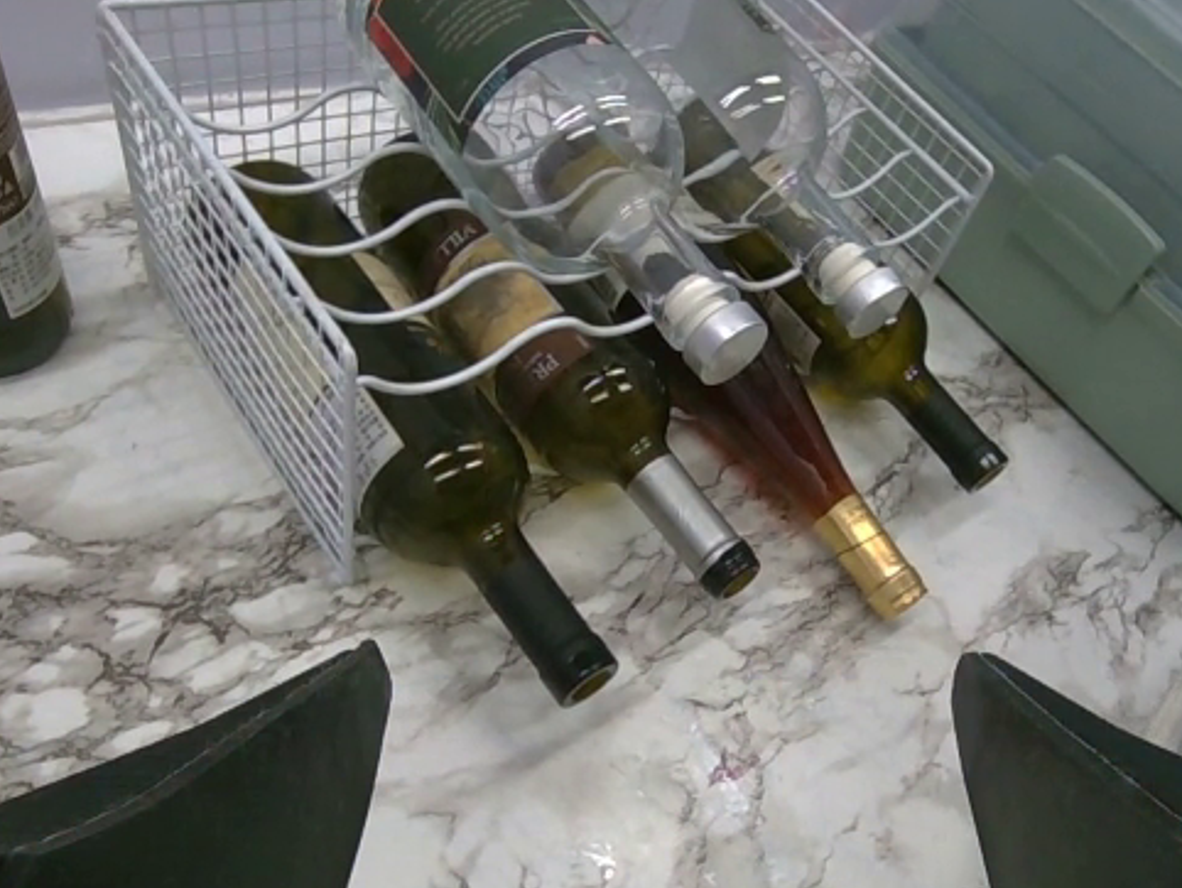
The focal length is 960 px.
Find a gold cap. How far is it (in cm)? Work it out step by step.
Position in the image: (864, 548)
Edges: (833, 508), (909, 610)
Size in pixels = sqrt((909 - 833)^2 + (610 - 508)^2) = 127 px
True size: about 6.4 cm
Depth = focal length * true size / size in pixels = 960 * 6.4 / 127 = 48.4 cm
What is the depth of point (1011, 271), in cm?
63.9
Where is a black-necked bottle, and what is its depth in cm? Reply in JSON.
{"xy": [445, 494], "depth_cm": 39.0}
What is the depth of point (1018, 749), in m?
0.12
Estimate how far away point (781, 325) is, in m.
0.56
